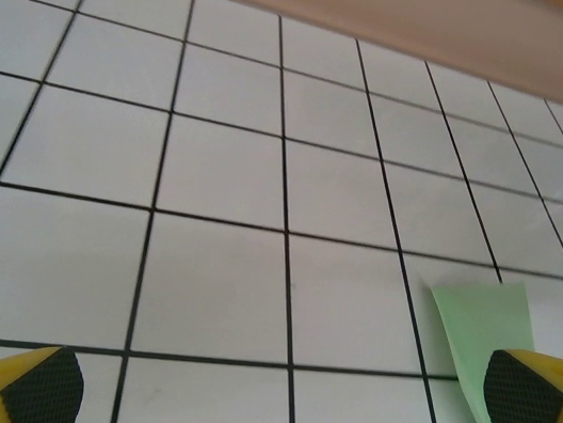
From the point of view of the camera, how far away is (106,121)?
32.6cm

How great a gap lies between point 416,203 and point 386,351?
152mm

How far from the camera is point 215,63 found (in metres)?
0.408

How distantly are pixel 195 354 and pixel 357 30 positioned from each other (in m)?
0.453

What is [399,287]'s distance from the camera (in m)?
0.328

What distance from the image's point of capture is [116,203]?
0.289m

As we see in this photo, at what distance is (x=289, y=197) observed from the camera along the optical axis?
1.126 feet

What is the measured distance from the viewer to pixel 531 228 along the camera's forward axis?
16.81 inches

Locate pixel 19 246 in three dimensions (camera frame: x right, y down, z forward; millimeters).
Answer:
(-158, 21, 251)

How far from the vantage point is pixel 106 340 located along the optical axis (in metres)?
0.238

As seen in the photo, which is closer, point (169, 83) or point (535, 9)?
point (169, 83)

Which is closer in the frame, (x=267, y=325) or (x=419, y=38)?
(x=267, y=325)

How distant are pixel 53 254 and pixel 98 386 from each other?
0.278 feet

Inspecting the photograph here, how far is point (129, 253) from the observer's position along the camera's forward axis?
10.69 inches

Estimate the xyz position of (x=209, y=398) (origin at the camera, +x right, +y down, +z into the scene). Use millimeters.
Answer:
(-41, 107, 238)

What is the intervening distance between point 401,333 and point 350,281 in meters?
0.052

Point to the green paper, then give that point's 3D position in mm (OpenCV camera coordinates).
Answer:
(481, 325), at (159, 90, 334)

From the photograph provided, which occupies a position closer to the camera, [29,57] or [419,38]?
[29,57]
